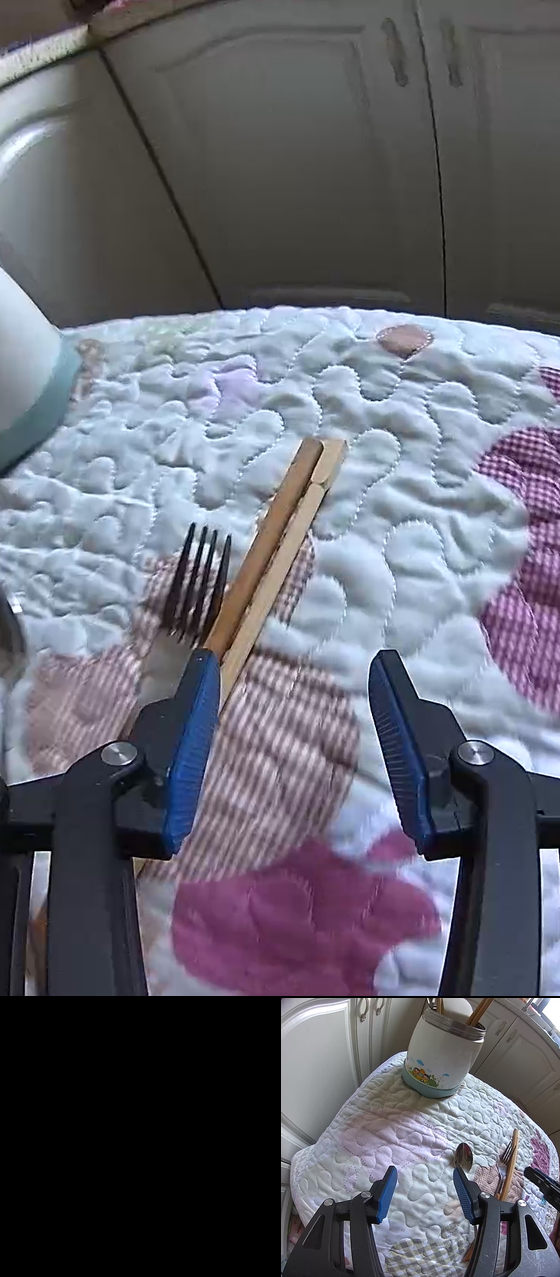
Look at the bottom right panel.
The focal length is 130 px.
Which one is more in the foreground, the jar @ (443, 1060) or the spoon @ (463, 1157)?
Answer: The jar
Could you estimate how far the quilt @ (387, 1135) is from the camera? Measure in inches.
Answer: 6.5 in
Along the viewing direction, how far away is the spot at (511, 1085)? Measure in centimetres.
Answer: 67.7 cm
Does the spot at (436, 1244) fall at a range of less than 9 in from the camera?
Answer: Yes
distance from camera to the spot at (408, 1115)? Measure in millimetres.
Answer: 183 mm
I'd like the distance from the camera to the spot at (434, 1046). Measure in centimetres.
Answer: 12.6 cm
